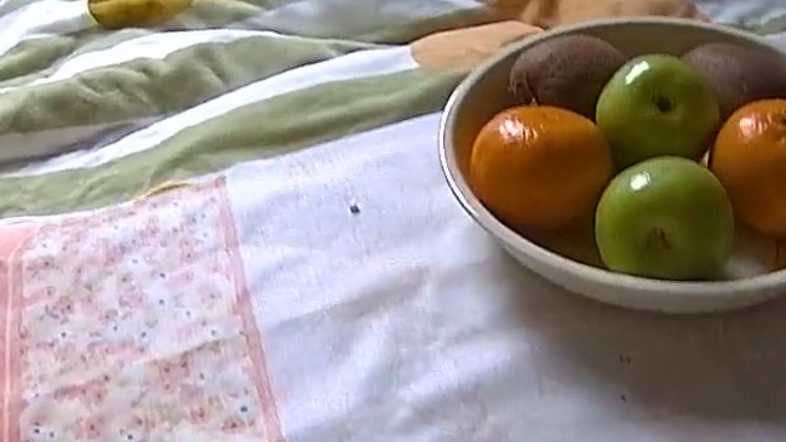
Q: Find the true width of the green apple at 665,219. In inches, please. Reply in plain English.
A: About 2.1 inches across.
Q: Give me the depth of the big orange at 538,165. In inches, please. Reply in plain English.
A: Looks like 13.9 inches.
